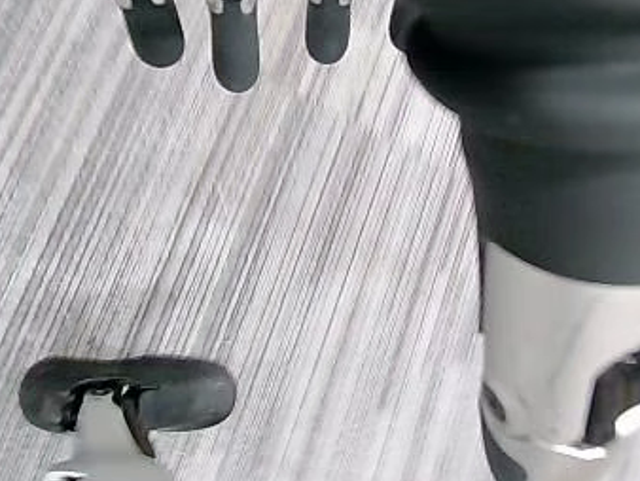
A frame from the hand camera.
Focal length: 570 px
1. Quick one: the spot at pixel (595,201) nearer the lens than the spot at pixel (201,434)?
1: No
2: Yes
2
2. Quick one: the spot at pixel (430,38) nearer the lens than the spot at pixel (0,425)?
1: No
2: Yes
2
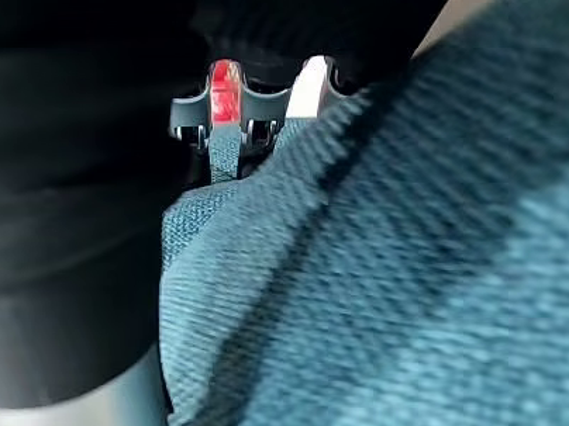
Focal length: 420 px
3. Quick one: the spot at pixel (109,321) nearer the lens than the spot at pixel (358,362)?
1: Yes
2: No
1
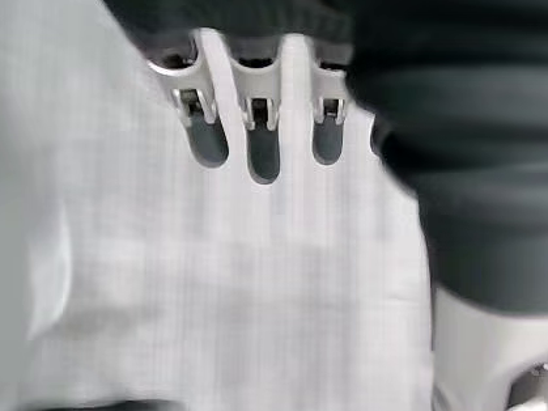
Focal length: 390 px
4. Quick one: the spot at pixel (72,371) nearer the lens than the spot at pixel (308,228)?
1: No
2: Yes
2
